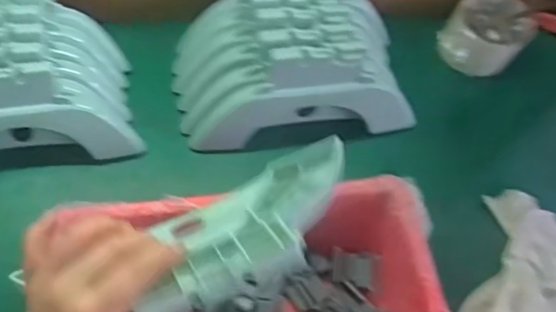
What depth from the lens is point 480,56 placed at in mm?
729

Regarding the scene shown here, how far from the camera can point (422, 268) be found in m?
0.52

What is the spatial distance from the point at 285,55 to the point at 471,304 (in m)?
0.31

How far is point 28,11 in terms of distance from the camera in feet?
1.80

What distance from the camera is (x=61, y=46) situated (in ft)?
1.91

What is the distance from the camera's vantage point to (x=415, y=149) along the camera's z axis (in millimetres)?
673

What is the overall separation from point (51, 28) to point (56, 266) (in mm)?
366

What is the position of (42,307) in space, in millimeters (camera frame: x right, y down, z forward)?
(-133, 86, 285)

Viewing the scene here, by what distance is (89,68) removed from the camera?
60.3 centimetres

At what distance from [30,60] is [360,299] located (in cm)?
40.9

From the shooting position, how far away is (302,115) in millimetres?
634

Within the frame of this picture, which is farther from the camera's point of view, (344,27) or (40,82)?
(344,27)

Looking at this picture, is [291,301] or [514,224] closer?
[291,301]

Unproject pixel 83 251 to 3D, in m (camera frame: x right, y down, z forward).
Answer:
(-0.113, 0.056, 0.299)

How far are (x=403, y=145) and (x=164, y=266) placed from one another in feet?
1.44

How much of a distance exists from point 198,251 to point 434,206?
1.252 ft

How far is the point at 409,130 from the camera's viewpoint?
2.238 ft

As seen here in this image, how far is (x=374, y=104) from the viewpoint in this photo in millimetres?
636

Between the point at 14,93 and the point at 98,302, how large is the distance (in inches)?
13.13

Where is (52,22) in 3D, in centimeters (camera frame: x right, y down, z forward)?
(-24.8, -14.7, 58.0)
